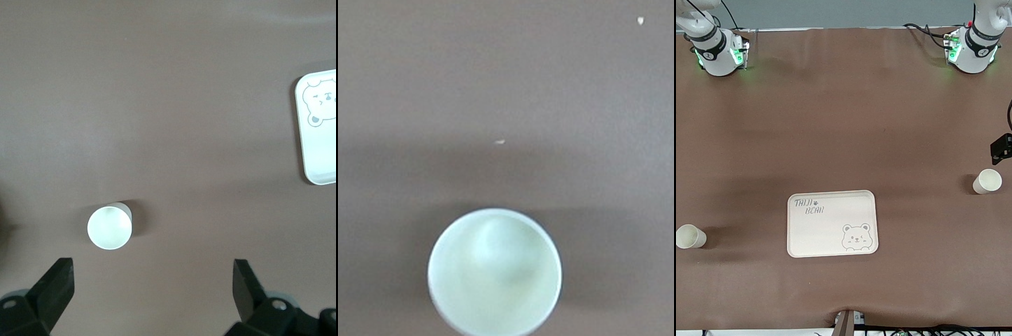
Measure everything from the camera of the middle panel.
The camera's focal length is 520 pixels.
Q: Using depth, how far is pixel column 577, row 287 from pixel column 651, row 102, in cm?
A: Around 13.9 cm, point to point.
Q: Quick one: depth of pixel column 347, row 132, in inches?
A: I'd estimate 15.1 in.
